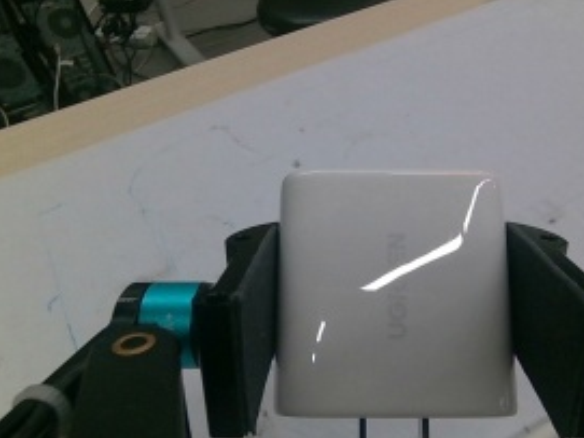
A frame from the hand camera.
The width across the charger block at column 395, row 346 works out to 4.0 cm.
